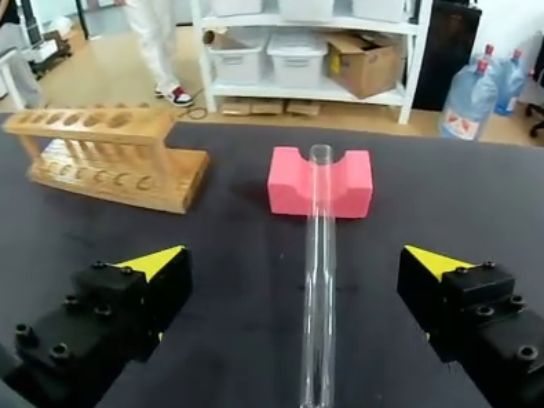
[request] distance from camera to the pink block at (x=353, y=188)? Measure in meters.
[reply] 0.209 meters
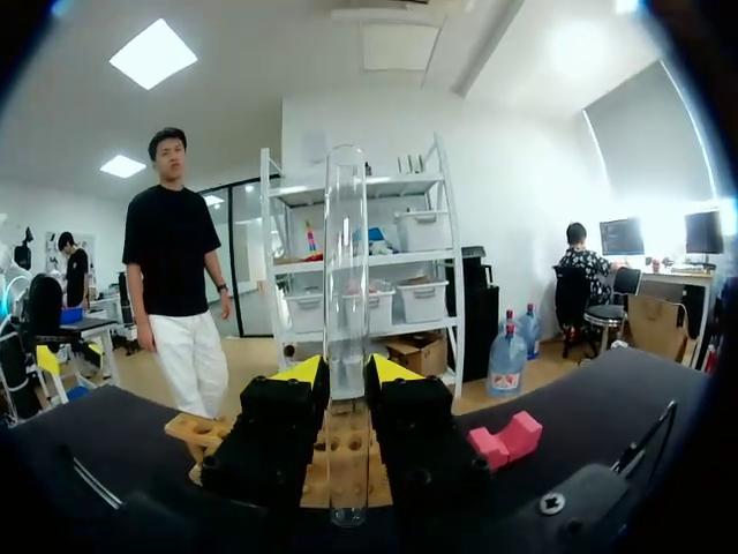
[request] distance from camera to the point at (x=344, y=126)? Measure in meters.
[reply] 1.822 meters
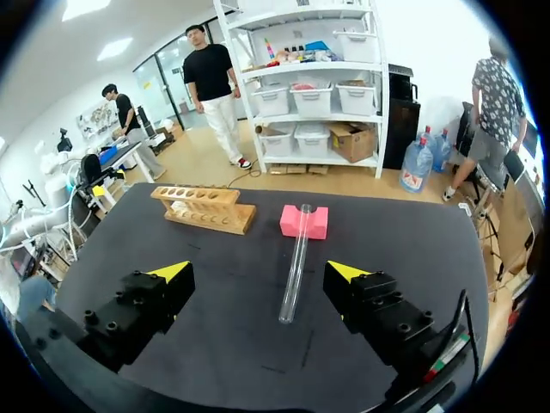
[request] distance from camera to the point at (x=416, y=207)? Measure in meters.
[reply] 0.290 meters
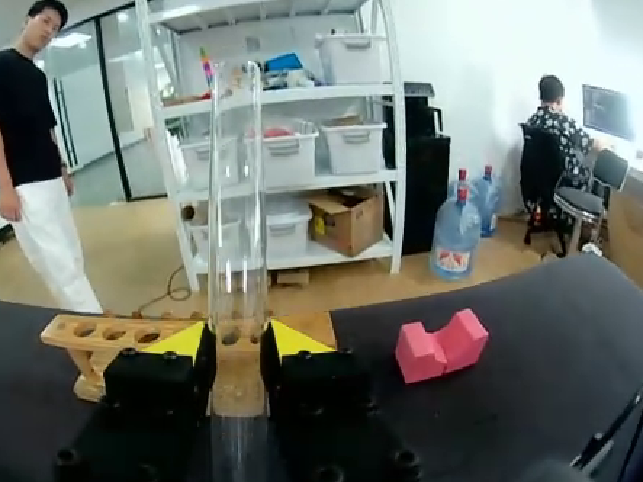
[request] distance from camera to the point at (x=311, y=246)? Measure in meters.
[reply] 1.674 meters
